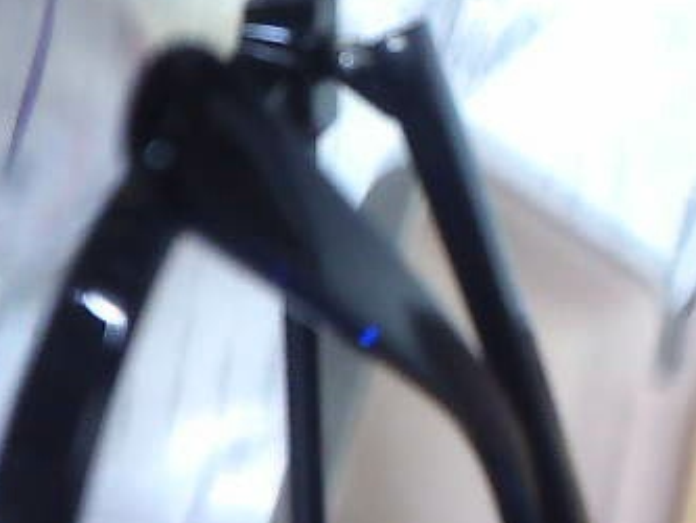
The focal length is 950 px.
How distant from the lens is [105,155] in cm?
20.9

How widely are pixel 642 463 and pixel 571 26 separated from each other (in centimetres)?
10.3

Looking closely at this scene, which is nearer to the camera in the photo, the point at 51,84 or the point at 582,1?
the point at 51,84

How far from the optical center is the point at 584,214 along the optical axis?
0.195 m

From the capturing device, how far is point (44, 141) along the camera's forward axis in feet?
0.623

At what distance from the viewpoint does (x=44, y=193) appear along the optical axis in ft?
0.648

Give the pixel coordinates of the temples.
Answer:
(479, 323)

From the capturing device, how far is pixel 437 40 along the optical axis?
0.719 feet

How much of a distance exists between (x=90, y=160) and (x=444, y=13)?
3.44 inches

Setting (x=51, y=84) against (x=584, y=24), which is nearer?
(x=51, y=84)

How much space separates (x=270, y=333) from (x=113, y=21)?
74mm

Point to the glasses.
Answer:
[308,450]

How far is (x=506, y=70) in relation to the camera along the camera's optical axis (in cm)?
21.2

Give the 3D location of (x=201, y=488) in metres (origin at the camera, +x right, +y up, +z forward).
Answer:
(-0.028, -0.044, 0.190)

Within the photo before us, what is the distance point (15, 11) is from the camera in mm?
170

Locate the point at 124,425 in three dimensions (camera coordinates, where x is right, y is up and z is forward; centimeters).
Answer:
(-4.5, -3.3, 19.9)

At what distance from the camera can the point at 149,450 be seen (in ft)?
0.642
